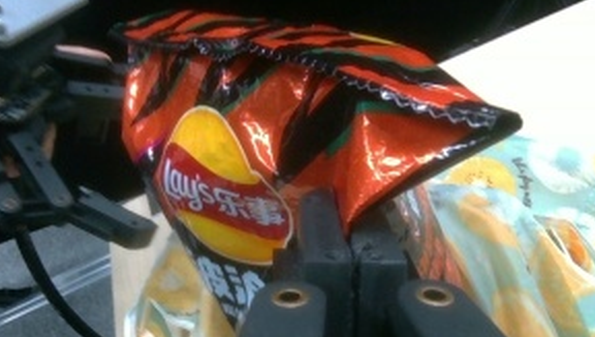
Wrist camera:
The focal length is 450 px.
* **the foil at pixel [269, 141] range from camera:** 13.1 centimetres
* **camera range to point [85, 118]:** 26.7 centimetres
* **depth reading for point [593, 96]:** 37.5 centimetres
